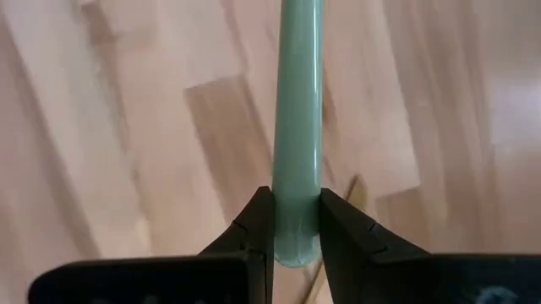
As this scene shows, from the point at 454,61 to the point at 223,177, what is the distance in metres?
0.163

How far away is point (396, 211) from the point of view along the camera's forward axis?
18.3cm

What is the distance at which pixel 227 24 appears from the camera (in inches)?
6.48

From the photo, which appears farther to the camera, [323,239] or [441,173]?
[441,173]

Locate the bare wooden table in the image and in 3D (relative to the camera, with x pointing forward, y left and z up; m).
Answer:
(127, 127), at (0.172, 0.094, 0.016)

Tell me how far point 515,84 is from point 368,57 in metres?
0.096

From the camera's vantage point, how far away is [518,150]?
0.585ft

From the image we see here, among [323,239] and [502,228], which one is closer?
[323,239]

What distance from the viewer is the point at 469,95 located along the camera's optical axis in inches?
6.81

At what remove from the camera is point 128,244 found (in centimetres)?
18.3

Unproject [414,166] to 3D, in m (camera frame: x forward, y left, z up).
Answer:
(0.179, -0.091, -0.010)

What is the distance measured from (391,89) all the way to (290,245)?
0.417 ft

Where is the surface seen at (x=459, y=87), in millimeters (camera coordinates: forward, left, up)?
(172, -116, 41)

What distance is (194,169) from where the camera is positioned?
17.7 centimetres

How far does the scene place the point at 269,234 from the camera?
7.1 centimetres

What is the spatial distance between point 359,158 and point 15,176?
223mm

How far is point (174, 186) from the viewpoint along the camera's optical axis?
17.8cm

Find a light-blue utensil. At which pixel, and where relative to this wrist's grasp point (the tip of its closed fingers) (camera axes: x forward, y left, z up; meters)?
[298, 118], offset (-0.020, 0.003, 0.029)

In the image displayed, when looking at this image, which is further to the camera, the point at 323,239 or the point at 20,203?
the point at 20,203
